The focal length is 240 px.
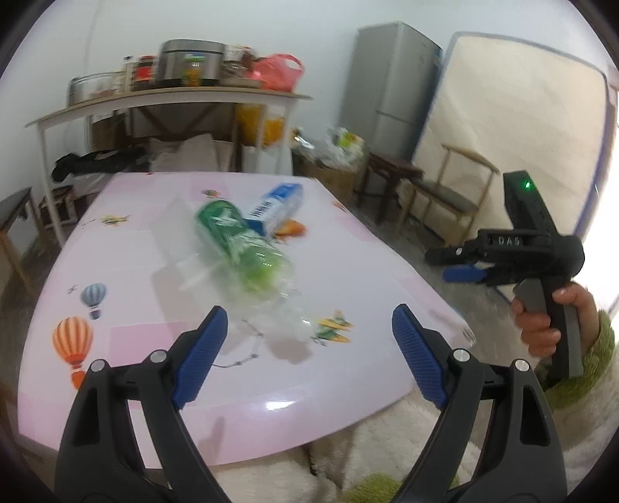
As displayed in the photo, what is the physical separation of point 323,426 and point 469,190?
5.714ft

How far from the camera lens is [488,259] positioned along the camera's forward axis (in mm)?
168

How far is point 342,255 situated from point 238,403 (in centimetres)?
27.3

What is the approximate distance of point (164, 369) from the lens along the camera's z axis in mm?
62

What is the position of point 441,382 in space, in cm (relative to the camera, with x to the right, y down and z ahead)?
(4.4, 4.5, 6.1)

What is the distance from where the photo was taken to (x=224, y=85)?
64.0 cm

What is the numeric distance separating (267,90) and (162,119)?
1212mm

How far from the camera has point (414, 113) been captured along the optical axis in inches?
66.85

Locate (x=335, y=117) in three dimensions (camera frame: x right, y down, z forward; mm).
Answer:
(241, -1300, 2136)

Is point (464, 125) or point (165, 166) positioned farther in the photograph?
point (464, 125)

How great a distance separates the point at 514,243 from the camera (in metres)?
0.144

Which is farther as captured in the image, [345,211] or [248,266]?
[345,211]

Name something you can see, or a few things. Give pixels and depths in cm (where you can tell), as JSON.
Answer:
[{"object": "clear bottle", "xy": [240, 248]}, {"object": "blue-and-white carton", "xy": [277, 207], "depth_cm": 39.4}]

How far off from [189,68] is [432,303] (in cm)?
92.5

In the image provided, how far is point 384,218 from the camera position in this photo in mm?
1614

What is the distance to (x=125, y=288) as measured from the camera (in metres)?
0.228

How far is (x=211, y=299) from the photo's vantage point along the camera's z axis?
255 mm

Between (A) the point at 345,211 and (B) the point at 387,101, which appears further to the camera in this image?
(B) the point at 387,101
